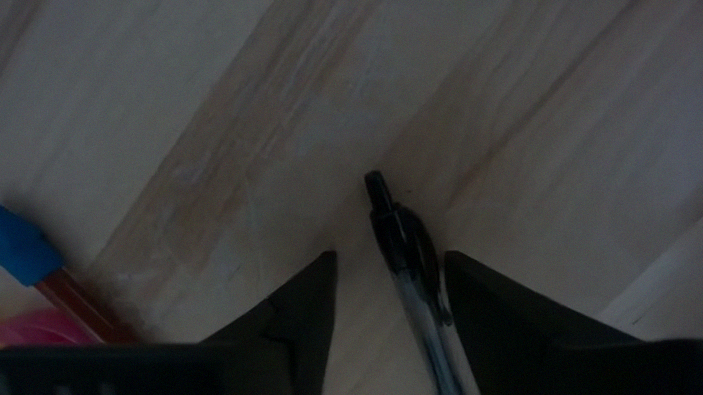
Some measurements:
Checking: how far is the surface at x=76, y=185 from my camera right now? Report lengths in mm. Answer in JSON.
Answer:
{"answer_mm": 87}
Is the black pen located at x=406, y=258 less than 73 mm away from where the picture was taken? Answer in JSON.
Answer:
{"answer": false}
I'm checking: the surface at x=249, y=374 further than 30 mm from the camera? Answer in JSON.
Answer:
{"answer": true}
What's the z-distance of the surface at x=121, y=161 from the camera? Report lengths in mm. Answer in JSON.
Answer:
{"answer_mm": 86}
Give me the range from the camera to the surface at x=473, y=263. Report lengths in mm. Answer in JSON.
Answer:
{"answer_mm": 95}
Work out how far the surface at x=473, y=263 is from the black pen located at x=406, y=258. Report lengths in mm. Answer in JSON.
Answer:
{"answer_mm": 18}
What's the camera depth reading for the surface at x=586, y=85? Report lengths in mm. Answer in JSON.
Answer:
{"answer_mm": 85}
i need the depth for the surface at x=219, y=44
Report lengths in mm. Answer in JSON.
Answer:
{"answer_mm": 79}
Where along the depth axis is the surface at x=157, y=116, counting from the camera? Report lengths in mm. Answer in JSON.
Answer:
{"answer_mm": 83}
